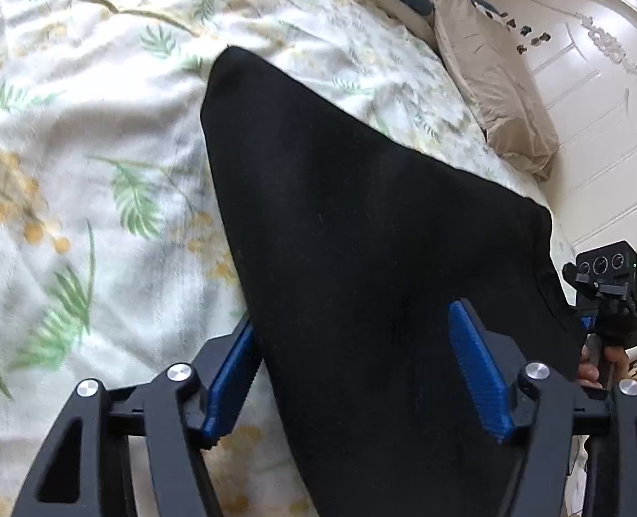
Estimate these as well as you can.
**Question:** Tell me how far it is between the spot at pixel (558, 147) and the beige pillow seen at (500, 90). Round it. Write numbers in words.
**Answer:** twenty-seven centimetres

**Question:** Is the gap between the camera and the white headboard seen at (624, 95) smaller than 120 centimetres?
**Answer:** yes

**Question:** How far away does the spot at pixel (218, 354) sit from the point where this was shot? Round it. Write numbers in words.
**Answer:** nine centimetres

**Question:** Please tell me whether the spot at pixel (225, 353) or the beige pillow seen at (500, 90) is farther from the camera.
**Answer:** the beige pillow seen at (500, 90)

**Question:** Find the depth of the spot at pixel (146, 91). Round it. Write numbers in words.
**Answer:** fourteen centimetres

